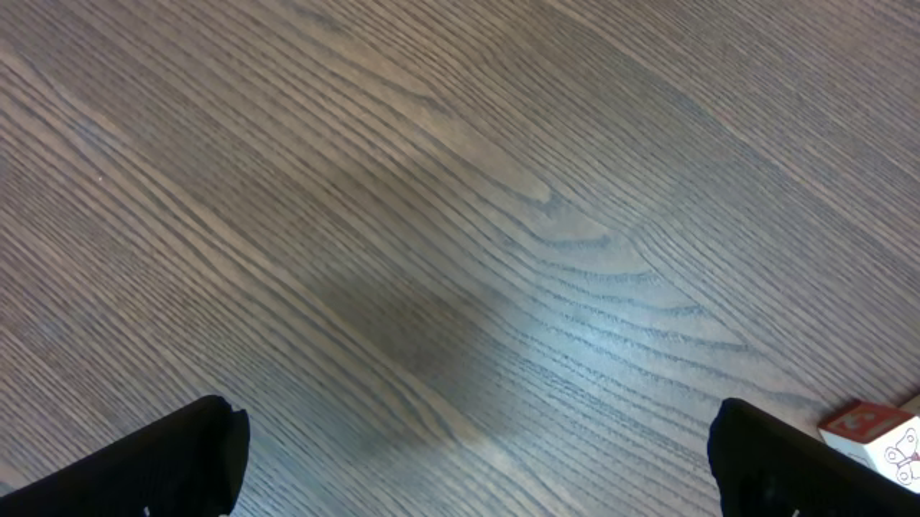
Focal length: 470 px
Say how far the tool tip is from the cube at x=870, y=431. Answer in a sentence.
Measured at the fingertips, my distance to the cube at x=870, y=431 is 0.243 metres.
